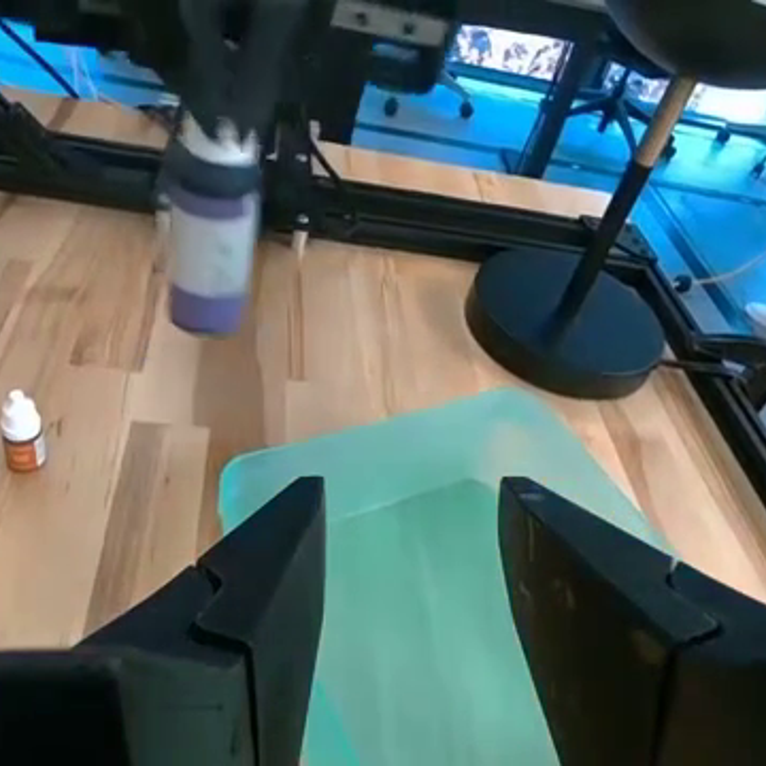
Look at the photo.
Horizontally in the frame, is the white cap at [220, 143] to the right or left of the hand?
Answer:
Left
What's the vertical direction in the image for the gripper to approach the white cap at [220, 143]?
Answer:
Up
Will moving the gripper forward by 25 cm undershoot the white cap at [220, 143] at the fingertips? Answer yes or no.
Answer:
No
